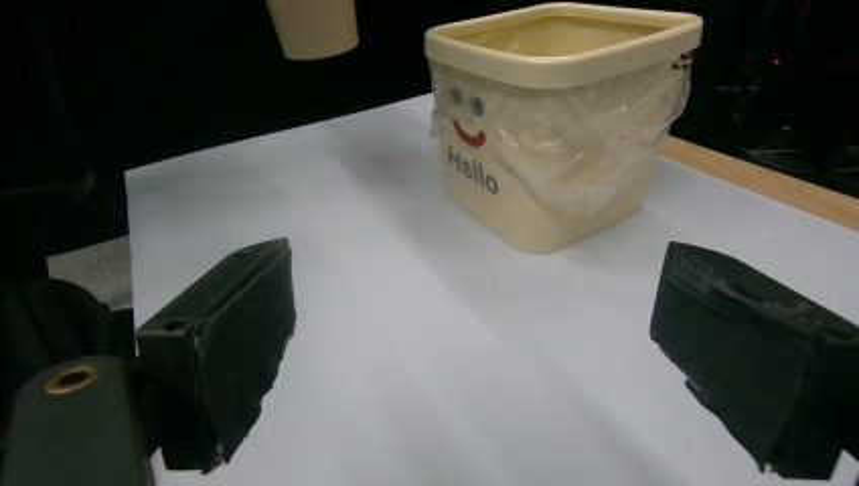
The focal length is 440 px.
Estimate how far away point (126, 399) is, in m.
0.053
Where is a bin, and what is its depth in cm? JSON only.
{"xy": [562, 75], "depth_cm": 26.0}
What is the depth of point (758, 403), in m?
0.067
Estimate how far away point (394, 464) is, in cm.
22.0
